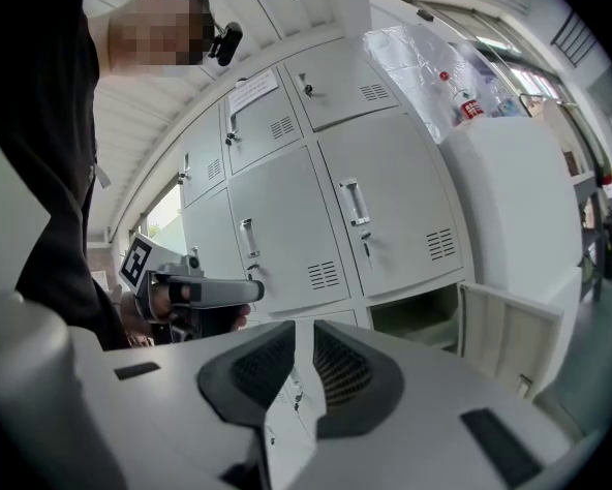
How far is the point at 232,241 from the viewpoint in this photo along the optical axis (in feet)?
1.545

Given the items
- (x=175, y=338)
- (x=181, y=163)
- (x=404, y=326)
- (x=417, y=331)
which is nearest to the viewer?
(x=175, y=338)

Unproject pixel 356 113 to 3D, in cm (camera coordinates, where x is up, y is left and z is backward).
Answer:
(35.6, -13.7, -34.0)

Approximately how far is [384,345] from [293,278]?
339 mm

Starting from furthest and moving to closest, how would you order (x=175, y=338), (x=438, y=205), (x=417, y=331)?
(x=417, y=331) → (x=438, y=205) → (x=175, y=338)

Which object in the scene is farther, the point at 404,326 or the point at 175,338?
the point at 404,326

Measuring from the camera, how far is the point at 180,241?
5.521ft

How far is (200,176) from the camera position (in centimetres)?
52.1

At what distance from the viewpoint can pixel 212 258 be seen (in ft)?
1.643

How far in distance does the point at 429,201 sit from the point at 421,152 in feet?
0.407

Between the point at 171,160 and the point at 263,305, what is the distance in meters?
2.339

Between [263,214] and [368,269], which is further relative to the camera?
[263,214]

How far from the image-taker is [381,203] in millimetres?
328

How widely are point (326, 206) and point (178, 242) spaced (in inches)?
85.27

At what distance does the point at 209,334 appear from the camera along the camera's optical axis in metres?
0.172

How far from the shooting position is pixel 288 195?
1.311 ft

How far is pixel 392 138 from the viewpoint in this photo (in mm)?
317

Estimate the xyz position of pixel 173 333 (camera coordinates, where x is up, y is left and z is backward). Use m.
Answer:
(-0.108, 0.162, -0.140)

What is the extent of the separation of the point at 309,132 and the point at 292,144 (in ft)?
0.193

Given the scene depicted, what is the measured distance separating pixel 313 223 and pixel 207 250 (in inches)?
15.82

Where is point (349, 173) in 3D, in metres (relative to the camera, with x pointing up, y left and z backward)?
(0.172, -0.105, -0.348)

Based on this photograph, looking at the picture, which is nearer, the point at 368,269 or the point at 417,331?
the point at 368,269

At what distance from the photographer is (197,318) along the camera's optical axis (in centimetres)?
16.8
